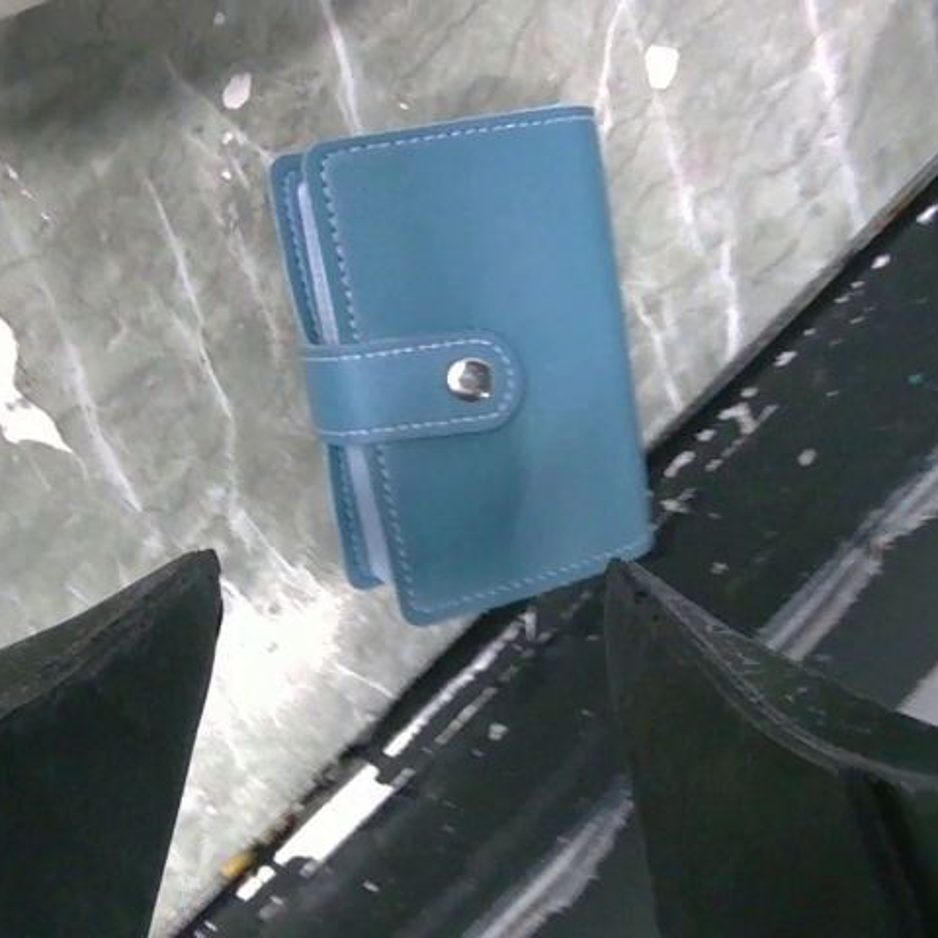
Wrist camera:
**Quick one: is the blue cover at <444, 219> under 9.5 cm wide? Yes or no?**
Yes.

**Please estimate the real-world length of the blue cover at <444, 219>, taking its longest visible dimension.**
10.3 cm.

